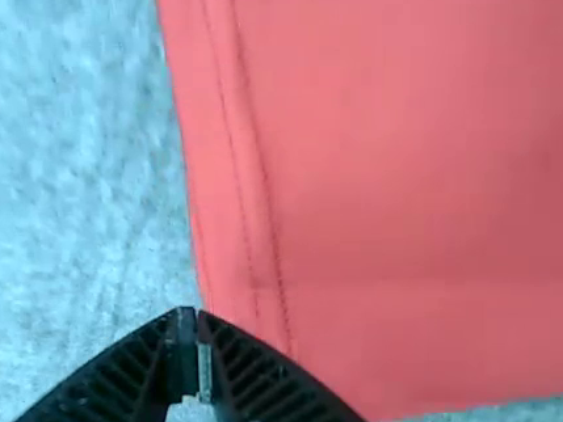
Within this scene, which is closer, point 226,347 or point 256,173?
point 226,347

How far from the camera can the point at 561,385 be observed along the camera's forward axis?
0.163 meters

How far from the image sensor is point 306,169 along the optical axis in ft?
0.489

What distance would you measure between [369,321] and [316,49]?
2.74 inches

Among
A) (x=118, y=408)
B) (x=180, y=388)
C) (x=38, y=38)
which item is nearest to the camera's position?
(x=118, y=408)

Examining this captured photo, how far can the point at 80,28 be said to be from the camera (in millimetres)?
139

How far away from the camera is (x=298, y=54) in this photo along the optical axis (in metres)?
0.144

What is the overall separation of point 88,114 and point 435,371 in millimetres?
110

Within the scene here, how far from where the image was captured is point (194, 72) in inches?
5.65

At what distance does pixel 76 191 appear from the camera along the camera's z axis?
14.6 cm

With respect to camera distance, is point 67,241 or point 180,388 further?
point 67,241

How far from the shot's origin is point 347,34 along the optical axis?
5.68 inches

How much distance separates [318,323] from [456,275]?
37mm

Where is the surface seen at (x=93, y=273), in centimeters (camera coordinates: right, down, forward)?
(-4.8, 1.6, 15.0)

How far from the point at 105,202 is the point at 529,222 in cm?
10.5

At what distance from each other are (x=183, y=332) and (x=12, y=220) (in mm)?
61

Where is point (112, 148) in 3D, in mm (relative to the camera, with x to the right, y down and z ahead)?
(-42, -15, 145)

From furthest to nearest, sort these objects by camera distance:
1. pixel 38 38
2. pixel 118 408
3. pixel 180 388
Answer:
pixel 38 38 > pixel 180 388 > pixel 118 408

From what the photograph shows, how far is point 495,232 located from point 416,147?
29 millimetres

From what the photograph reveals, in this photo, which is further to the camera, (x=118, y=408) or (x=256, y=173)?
(x=256, y=173)

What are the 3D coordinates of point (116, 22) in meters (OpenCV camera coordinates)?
(-0.039, -0.045, 0.140)

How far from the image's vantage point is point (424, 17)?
0.476 ft

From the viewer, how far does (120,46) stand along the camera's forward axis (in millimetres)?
141
